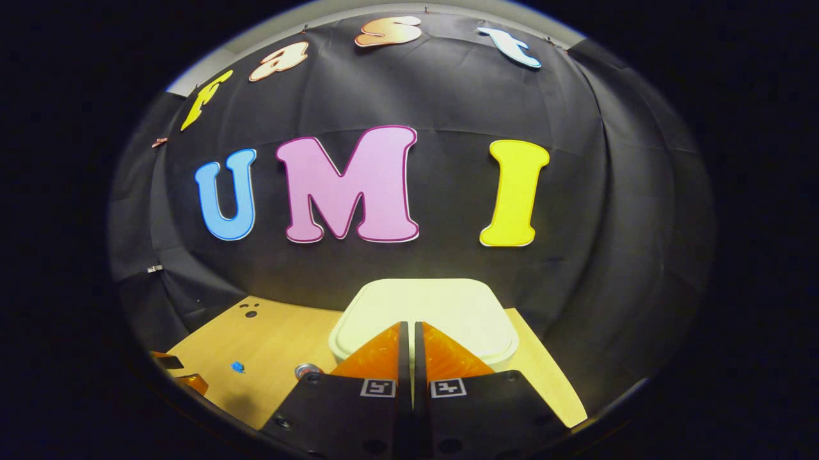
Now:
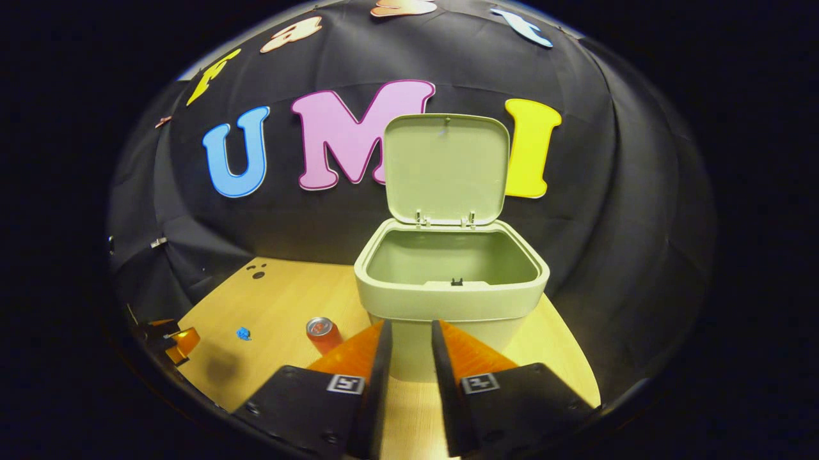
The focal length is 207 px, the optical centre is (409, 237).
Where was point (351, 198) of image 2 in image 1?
[337, 251]
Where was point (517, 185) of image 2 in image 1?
[504, 235]
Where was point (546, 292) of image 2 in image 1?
[536, 333]
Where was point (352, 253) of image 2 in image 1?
[341, 302]
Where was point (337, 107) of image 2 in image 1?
[320, 156]
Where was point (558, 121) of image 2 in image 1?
[546, 160]
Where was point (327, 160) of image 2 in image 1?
[312, 214]
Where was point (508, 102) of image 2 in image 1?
[493, 145]
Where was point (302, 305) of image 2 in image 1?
[294, 346]
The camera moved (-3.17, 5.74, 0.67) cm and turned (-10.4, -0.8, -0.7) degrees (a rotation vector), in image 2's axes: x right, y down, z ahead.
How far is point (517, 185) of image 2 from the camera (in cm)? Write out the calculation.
Same point in image 1: (504, 235)
Lens distortion: too large to triangulate
Estimated depth ~ 46.0 cm
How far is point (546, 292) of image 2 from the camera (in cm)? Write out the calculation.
Same point in image 1: (536, 333)
Lens distortion: too large to triangulate
Estimated depth ~ 65.7 cm
